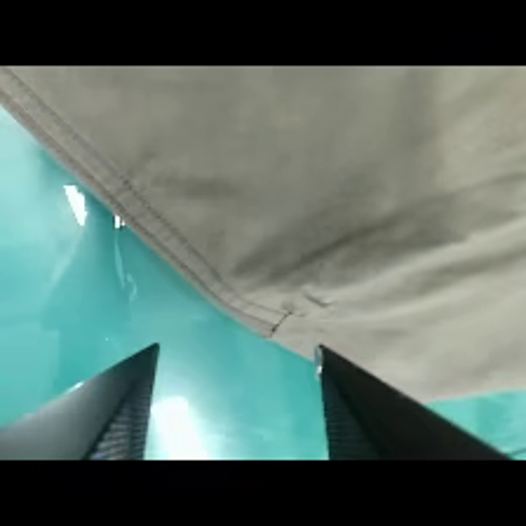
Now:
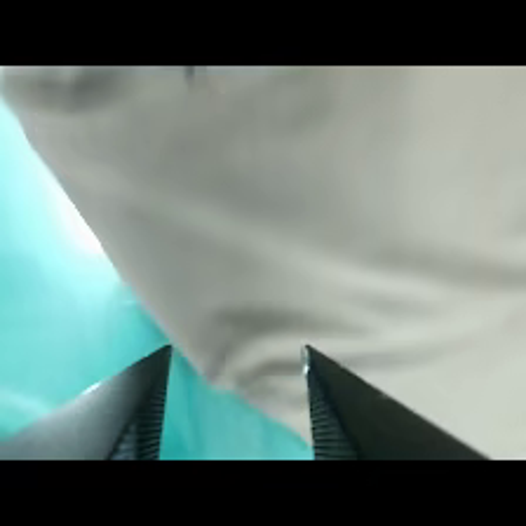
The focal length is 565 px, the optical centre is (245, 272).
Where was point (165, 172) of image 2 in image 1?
out of view
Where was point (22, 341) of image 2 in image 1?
out of view
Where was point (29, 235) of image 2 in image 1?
out of view
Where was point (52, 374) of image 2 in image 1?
out of view
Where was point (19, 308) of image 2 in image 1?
out of view
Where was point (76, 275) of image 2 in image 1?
out of view
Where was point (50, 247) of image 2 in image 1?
out of view
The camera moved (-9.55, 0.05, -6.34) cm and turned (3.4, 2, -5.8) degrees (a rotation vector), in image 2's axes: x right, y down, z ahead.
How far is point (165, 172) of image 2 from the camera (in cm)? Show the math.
In image 1: out of view, so can't triangulate
Depth ≈ 24.9 cm
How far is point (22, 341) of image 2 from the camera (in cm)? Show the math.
In image 1: out of view, so can't triangulate
Depth ≈ 29.1 cm
